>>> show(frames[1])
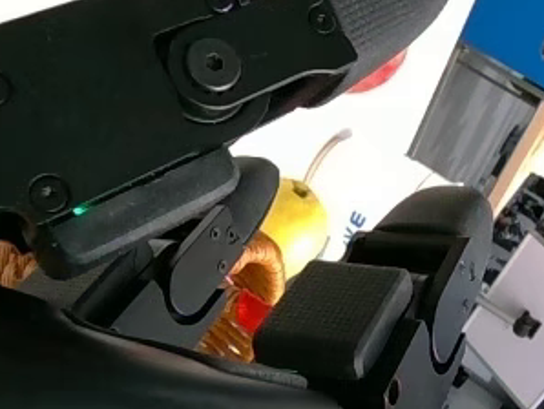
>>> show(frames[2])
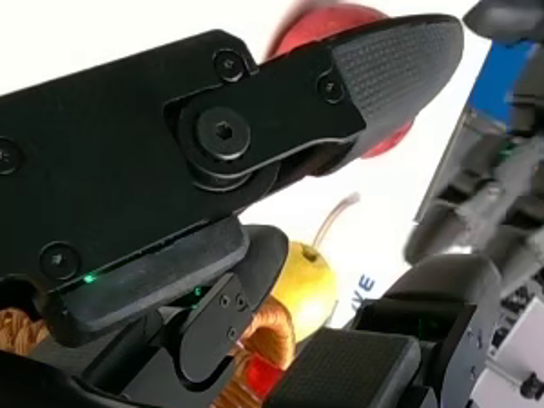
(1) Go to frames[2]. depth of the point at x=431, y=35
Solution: 11.0 cm
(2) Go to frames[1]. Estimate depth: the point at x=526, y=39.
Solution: 118.6 cm
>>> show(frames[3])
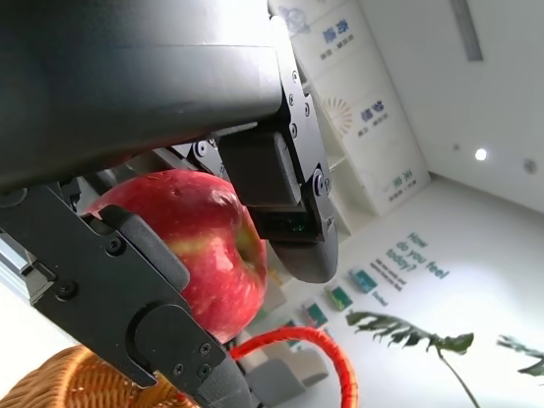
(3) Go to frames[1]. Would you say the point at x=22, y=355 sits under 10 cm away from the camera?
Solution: yes
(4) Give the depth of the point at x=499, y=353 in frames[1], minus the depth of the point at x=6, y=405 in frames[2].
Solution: 174.7 cm
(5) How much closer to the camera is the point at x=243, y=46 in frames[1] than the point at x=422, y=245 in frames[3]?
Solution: 338.6 cm
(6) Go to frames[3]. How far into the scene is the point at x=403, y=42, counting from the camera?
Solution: 319.4 cm
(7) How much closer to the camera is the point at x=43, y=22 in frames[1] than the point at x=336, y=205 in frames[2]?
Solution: 47.7 cm
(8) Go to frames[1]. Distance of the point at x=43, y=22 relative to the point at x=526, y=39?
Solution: 122.6 cm
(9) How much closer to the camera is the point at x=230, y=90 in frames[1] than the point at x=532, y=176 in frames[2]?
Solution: 24.7 cm
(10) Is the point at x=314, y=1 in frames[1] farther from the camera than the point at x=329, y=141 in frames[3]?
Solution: no
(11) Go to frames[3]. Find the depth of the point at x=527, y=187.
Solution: 292.1 cm
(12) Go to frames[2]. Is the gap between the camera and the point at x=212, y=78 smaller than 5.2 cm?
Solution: no
